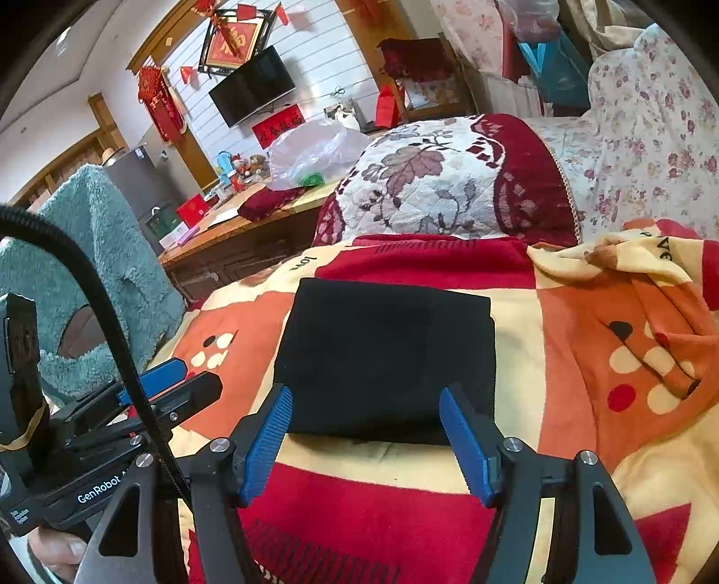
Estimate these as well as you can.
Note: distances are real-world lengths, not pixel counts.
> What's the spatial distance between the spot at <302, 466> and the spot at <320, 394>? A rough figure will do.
8cm
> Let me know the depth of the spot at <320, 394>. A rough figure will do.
23cm
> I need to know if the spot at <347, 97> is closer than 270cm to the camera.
yes
